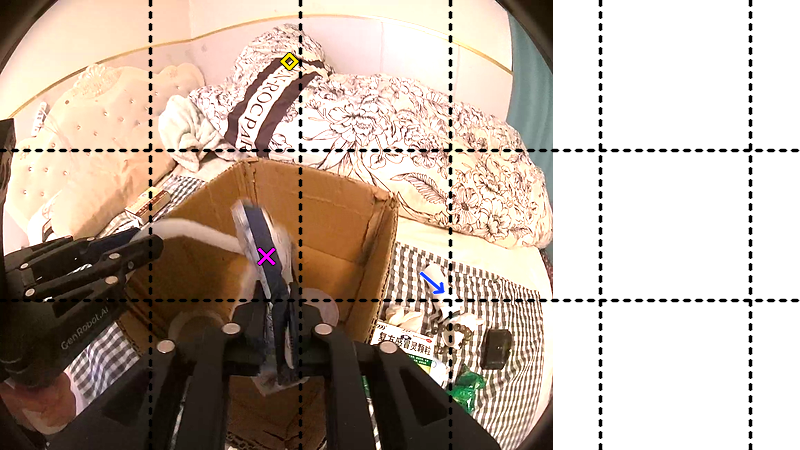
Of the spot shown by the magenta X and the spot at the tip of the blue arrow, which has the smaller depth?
The spot shown by the magenta X is nearer.
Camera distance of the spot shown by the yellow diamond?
It's about 17.0 inches away.
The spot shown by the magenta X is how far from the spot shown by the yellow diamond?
Approximately 22.4 inches.
